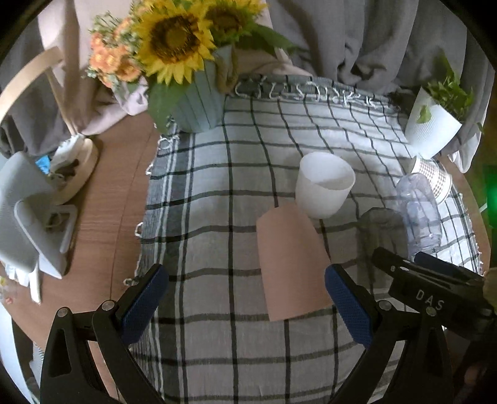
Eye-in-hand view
Do you know how wide the pink cup seen at 290,263 is (mm)?

66 mm wide.

Estimate the distance from the camera to the pink cup seen at 290,263. Measure in mm.

Maybe 159 mm.

